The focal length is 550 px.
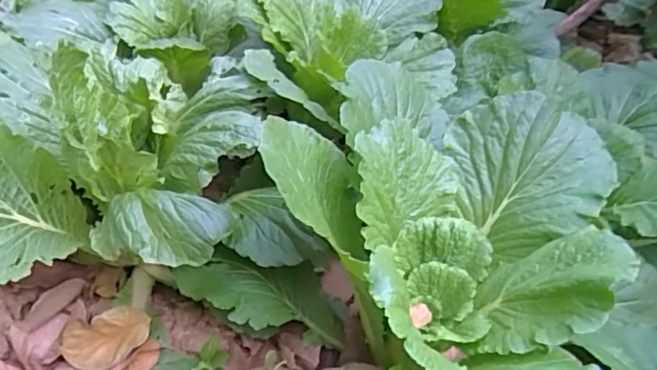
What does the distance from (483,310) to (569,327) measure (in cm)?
15.1

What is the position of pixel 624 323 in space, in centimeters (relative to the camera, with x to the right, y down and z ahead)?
(45.8, 21.5, 85.8)

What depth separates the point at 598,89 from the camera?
3.677 ft

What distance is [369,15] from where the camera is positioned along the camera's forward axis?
4.192 feet

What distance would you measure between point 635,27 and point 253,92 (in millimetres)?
1612

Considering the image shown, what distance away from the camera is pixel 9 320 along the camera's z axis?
923 mm

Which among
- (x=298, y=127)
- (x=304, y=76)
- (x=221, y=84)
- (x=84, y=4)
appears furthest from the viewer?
(x=84, y=4)

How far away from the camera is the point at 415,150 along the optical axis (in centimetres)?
76.8

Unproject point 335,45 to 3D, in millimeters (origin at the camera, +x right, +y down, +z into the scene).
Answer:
(15, -298, 1230)

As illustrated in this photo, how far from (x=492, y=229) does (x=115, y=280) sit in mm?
669

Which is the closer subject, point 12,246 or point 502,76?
point 12,246

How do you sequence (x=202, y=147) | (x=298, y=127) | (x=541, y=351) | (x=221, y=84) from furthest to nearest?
(x=221, y=84) > (x=202, y=147) > (x=298, y=127) > (x=541, y=351)

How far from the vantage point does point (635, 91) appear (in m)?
1.09

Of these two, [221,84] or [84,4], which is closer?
[221,84]

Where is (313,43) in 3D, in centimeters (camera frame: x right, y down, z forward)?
(-3.2, -29.6, 120.2)

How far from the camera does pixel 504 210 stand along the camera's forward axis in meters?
0.82

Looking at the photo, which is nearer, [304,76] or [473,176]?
[473,176]

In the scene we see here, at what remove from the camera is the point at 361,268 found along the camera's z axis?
23.20 inches

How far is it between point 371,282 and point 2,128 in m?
0.59

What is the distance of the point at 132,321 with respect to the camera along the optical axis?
0.86m

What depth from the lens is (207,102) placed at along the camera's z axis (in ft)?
2.95

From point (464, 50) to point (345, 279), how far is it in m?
0.53

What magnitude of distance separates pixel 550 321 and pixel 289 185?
13.08 inches
